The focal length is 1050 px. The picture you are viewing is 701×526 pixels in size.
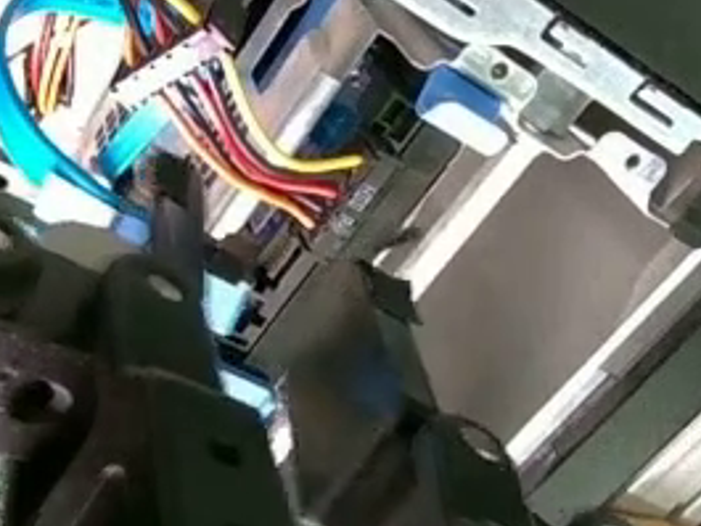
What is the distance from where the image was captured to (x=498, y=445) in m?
0.128

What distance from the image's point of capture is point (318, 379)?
15.4 cm

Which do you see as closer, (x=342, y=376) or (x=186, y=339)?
(x=186, y=339)

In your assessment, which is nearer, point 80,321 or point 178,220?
point 80,321

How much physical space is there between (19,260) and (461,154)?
12.3cm

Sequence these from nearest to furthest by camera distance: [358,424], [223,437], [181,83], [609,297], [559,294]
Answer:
1. [223,437]
2. [358,424]
3. [181,83]
4. [609,297]
5. [559,294]

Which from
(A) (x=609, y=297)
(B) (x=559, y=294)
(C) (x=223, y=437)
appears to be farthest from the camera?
(B) (x=559, y=294)

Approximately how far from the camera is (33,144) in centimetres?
15.9

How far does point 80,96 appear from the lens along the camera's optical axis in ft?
1.093

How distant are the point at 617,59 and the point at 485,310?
0.120m

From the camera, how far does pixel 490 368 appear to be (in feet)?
0.928

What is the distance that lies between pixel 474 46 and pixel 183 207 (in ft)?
0.254

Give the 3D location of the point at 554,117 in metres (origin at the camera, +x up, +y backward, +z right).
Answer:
(0.028, -0.214, 0.039)

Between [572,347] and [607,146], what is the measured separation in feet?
0.172

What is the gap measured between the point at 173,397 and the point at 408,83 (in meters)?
0.123

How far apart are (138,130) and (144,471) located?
0.650 ft

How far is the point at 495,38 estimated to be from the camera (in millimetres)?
183

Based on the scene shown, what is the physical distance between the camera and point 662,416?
0.234m

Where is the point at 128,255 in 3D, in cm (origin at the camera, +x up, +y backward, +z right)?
(0.1, -12.2, -2.6)

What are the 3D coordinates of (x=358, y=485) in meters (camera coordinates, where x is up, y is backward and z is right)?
(-0.028, -0.131, 0.001)

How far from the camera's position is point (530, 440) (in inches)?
9.38

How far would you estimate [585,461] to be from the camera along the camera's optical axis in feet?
0.776

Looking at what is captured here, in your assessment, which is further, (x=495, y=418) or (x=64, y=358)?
(x=495, y=418)
